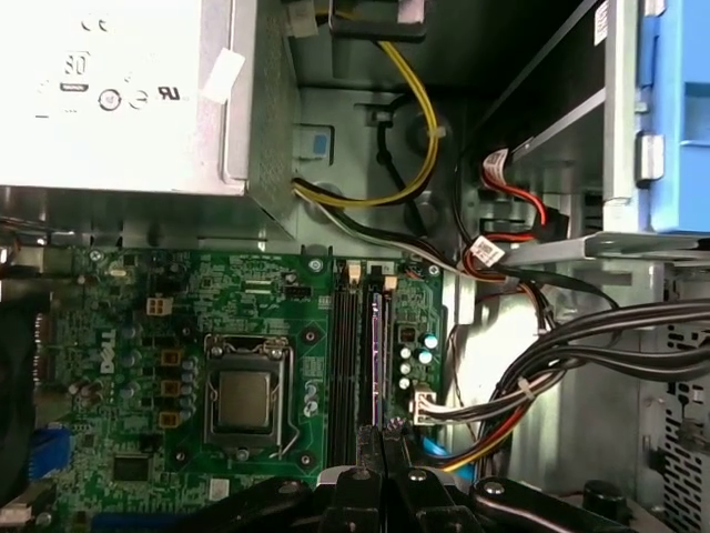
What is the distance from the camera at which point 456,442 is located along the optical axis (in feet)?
0.93

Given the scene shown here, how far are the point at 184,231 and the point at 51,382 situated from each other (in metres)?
0.12

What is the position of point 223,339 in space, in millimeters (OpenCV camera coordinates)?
(-78, 40, 262)

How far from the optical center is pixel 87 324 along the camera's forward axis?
0.26m

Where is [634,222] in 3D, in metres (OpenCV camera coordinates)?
(0.083, -0.015, 0.129)

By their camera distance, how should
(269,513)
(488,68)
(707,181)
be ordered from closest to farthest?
(269,513), (707,181), (488,68)

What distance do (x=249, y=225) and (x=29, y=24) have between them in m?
0.10

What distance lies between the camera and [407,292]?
271 mm

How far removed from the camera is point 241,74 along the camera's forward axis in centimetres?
12.8

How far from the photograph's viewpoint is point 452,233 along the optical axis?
0.926 feet

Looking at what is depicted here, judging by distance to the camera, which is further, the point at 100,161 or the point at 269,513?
the point at 100,161

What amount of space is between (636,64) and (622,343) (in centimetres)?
22.3

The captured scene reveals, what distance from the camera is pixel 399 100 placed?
0.923ft

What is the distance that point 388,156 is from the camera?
280 millimetres

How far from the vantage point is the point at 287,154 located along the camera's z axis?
0.22 m

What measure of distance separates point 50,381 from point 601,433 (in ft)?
1.16

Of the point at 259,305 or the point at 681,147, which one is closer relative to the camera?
the point at 681,147

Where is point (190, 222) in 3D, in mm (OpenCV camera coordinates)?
(-75, -23, 202)

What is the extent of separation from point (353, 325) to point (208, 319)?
8.8 centimetres

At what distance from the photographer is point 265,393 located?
0.26 m

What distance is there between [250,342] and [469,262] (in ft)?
0.45

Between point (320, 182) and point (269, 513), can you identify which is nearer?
point (269, 513)

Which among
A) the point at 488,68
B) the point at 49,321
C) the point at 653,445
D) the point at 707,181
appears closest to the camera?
the point at 707,181
